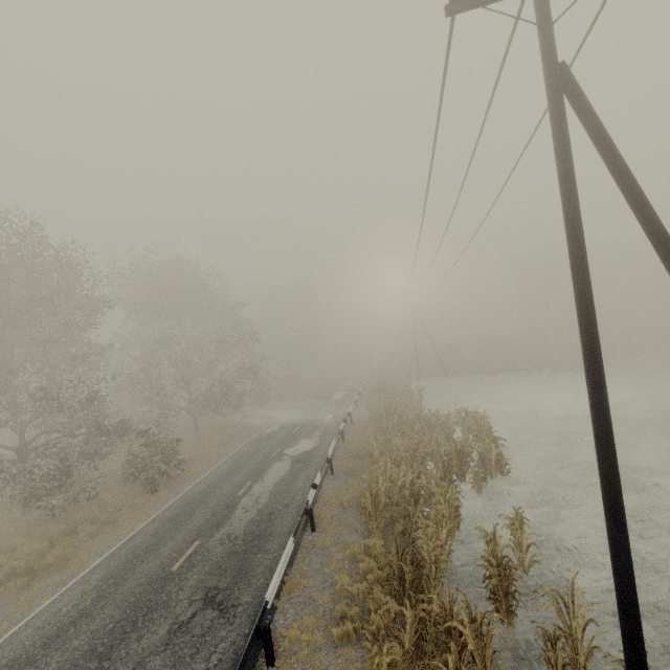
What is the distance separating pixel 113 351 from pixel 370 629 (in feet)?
101

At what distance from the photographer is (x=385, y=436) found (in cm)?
2259

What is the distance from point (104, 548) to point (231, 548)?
19.9 ft

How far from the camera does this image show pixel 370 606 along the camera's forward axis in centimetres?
834

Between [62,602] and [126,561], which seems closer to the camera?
[62,602]

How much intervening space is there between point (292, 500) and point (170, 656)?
23.5ft

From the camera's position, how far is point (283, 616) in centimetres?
856

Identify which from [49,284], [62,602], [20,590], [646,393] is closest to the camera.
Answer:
[62,602]

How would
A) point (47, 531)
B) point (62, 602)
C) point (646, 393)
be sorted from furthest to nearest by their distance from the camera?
point (646, 393) > point (47, 531) > point (62, 602)

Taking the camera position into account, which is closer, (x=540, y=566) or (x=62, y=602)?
(x=540, y=566)

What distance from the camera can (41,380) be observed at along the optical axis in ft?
68.8

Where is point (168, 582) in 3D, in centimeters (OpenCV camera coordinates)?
(-507, 752, 1017)

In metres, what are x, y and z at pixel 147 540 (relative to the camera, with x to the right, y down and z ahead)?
(-7.28, 7.97, 12.98)

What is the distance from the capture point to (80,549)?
1359 centimetres

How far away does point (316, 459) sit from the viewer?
63.5ft

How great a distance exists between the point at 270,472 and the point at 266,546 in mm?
6796

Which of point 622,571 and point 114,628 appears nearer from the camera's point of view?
point 622,571

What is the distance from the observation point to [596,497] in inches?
491

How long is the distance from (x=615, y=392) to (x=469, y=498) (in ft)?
68.3
